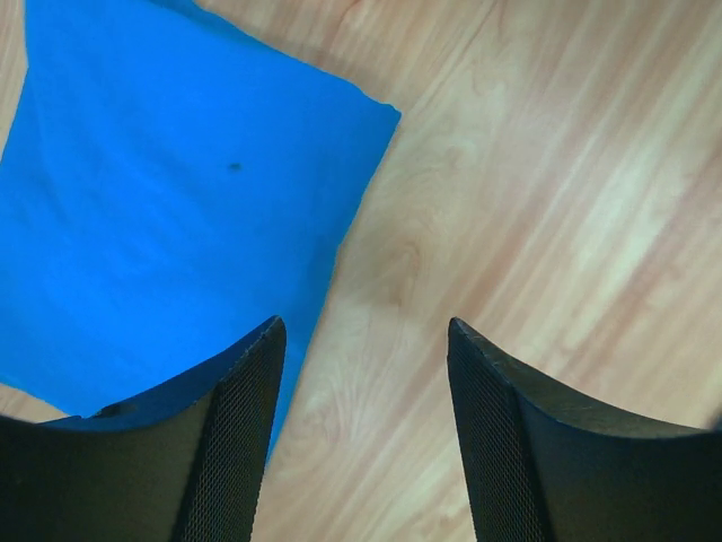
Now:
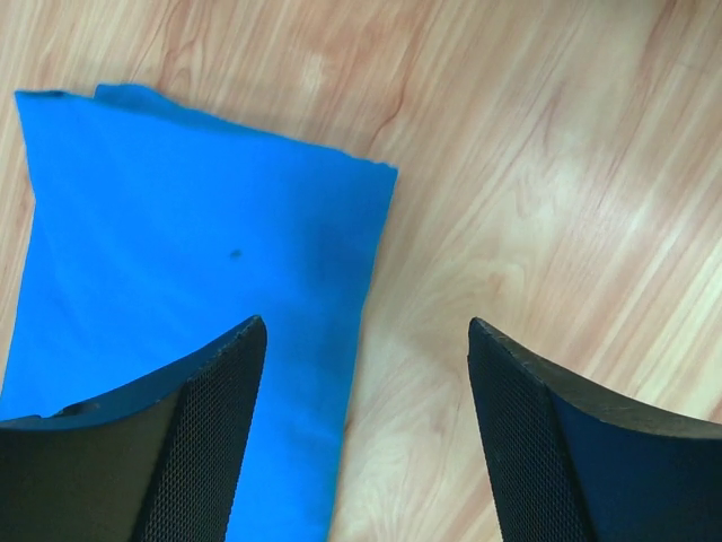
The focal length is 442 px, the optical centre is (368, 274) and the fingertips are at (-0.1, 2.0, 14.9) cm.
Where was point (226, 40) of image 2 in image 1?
out of view
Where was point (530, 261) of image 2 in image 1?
[484, 137]
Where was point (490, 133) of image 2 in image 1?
[450, 14]
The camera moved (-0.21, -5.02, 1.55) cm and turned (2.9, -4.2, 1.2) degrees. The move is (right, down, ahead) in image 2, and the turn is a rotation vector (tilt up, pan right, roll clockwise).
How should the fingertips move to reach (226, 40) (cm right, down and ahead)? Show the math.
Match in image 1: out of view, so can't triangulate
Depth by eye ≈ 22.2 cm
Right of the camera ≈ -7.3 cm
Down from the camera ≈ -11.9 cm
From the fingertips = (right, down, depth) - fingertips = (-7.3, -11.9, 22.2) - (-0.1, 2.0, 14.9) = (-7.2, -13.9, 7.3) cm
Between the fingers? no
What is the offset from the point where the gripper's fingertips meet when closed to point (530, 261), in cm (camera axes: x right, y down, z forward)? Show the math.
Match in image 1: (484, 137)
Lens distortion: small
With the camera's turn undone = (484, 137) rotated by (-2.9, 4.2, -1.2) degrees = (515, 156)
Parallax in y = 156 - 261 = -105 px
Pixels from centre = 156 - 274 = -118 px
Depth = (focal length · move down - pixels from centre · move ahead) / parallax = (442 · (-5.02) - (-118) · 1.55) / (-105) = (-2218.84 - (-182.9)) / (-105) = -2035.94 / (-105) = 19.4 cm
Right of the camera = (x - centre x) · depth / focal length = (530 - 368) · 19.4 / 442 = 7.1 cm
Down from the camera = (y - centre y) · depth / focal length = (261 - 274) · 19.4 / 442 = -0.6 cm
From the fingertips = (right, down, depth) - fingertips = (7.1, -0.6, 19.4) - (-0.1, 2.0, 14.9) = (7.2, -2.6, 4.5) cm
Between the fingers? no
